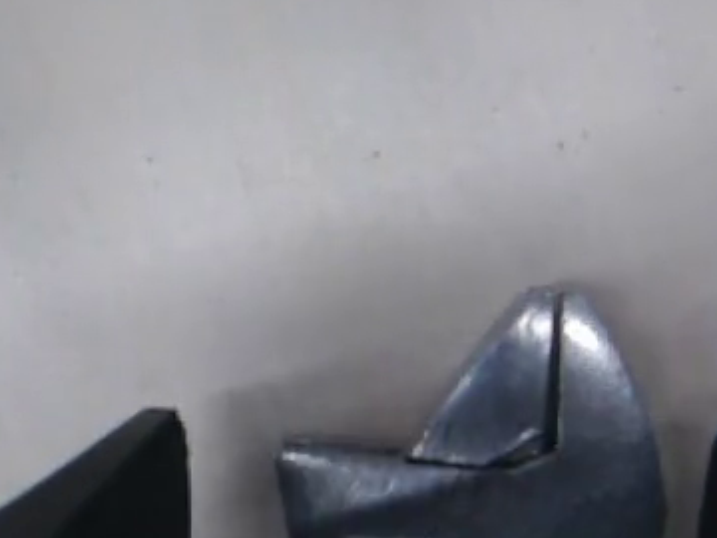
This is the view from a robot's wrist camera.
How far is point 648,525 from where the picture was taken? Answer: 12.1 centimeters
Pick the farther one: point 620,363 or point 128,54. Answer: point 128,54
What depth would a depth sensor at the camera report for point 82,260? Answer: 14.4 centimeters
Depth reading at point 291,44? Answer: 14.1 centimeters
Give me the range from the camera to point 309,359. Answer: 14.1 centimeters
Say the depth of point 295,144. Answer: 14.1 centimeters
